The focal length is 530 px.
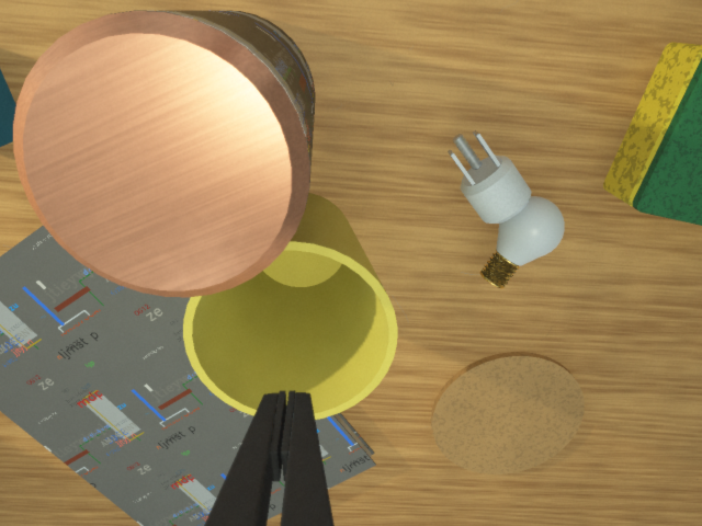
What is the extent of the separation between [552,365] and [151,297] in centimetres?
21.3

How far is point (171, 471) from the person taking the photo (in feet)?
0.997

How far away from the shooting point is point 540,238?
0.232 metres

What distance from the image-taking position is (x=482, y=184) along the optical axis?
0.737 feet

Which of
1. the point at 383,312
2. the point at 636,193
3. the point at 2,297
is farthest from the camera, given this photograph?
the point at 2,297

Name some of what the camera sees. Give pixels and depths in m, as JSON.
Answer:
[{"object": "cup", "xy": [297, 323], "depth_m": 0.240}, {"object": "coaster", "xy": [507, 413], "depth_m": 0.305}, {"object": "can", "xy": [169, 147], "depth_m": 0.114}, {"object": "bulb", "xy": [524, 240], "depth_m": 0.234}, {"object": "charger", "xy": [490, 183], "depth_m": 0.223}, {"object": "book", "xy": [104, 382], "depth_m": 0.275}]

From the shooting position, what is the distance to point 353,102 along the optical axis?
230mm

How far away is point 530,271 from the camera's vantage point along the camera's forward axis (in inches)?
10.65

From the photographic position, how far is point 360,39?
22.0cm

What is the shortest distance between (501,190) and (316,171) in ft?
0.269

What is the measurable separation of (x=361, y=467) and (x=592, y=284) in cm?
16.4

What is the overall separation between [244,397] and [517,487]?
22.2 cm

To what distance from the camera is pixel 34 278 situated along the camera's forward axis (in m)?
0.248

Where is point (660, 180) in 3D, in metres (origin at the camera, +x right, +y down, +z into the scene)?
(0.126, -0.034, 0.218)

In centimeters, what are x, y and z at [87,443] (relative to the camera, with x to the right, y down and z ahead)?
(-14.6, 10.0, 29.2)

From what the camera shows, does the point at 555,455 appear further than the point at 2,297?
Yes

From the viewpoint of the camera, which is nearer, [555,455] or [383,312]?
[383,312]

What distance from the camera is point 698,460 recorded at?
33.4 centimetres
